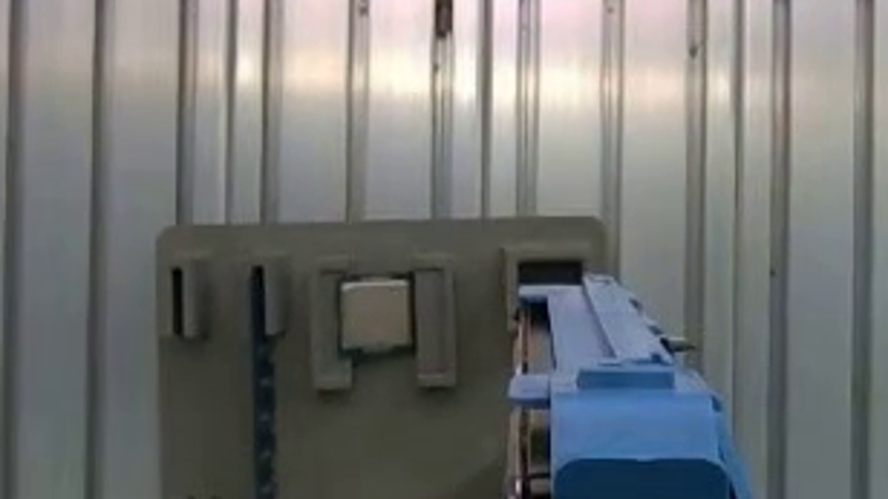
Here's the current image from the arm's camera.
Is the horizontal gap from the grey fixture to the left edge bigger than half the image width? no
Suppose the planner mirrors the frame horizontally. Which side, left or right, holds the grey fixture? right
